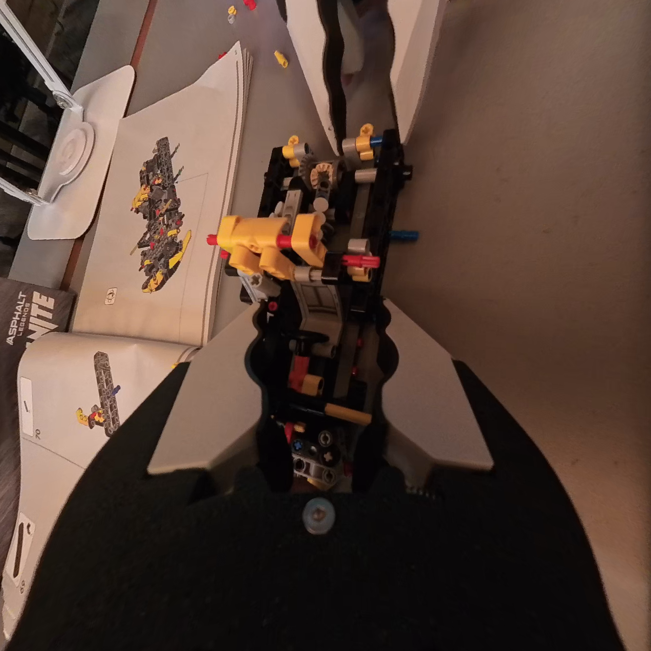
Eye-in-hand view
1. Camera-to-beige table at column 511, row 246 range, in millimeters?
133
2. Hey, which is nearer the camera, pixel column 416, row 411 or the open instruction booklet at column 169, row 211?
pixel column 416, row 411
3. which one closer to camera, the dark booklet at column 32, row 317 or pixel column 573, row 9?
pixel column 573, row 9
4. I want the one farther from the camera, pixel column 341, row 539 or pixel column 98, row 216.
pixel column 98, row 216
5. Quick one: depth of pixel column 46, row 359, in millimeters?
237
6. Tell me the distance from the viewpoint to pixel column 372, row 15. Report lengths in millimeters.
194
